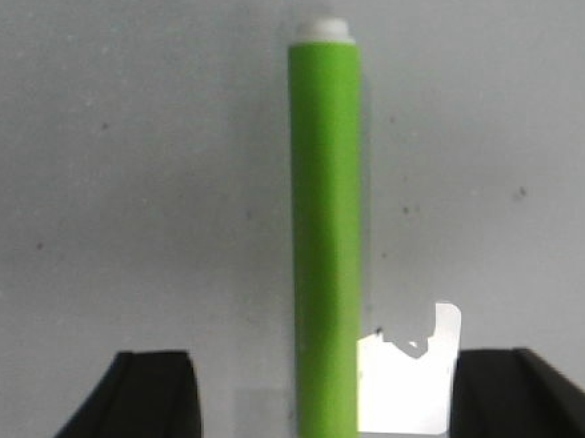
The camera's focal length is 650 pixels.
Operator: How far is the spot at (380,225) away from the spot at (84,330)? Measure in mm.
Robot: 79 millimeters
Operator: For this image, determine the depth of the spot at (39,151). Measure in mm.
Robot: 160 millimeters
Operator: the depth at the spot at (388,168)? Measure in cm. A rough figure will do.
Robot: 16 centimeters
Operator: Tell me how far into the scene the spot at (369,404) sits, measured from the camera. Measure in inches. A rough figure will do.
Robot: 7 inches
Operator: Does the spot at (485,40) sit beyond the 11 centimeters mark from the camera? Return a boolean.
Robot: true
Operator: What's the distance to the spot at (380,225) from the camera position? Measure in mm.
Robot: 165 millimeters
